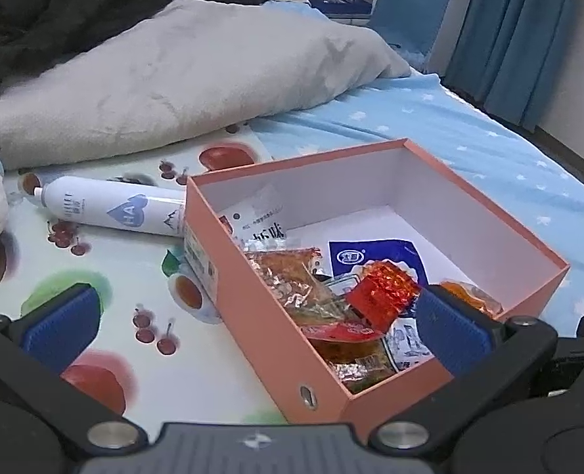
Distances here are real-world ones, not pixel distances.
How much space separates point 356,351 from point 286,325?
0.097m

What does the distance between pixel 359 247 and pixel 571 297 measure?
0.351 meters

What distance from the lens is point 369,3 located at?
2.024 m

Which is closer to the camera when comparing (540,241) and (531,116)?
(540,241)

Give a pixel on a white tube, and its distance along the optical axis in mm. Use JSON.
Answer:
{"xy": [115, 205], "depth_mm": 572}

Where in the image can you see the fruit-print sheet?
[102, 281]

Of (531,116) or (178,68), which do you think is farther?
(531,116)

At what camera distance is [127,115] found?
69.7cm

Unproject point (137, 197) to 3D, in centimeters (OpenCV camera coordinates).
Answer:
(-18.7, -4.5, 57.8)

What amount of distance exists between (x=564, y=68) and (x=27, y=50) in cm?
245.6

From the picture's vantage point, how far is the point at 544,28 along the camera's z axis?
207.9cm

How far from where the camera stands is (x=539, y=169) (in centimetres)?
94.9

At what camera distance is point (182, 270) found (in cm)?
57.5

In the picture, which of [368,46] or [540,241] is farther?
[368,46]

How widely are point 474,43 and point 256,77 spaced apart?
6.964 ft

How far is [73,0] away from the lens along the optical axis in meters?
0.808

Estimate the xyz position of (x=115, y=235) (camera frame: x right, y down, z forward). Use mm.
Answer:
(-222, 1, 595)

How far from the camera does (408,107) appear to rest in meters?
1.041

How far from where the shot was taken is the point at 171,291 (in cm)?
54.5
